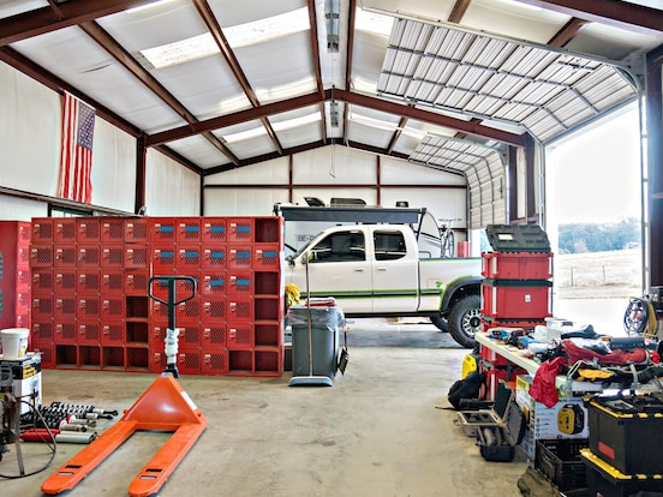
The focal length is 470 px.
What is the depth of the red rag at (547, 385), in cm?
292.6
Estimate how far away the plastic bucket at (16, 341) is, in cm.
416.4
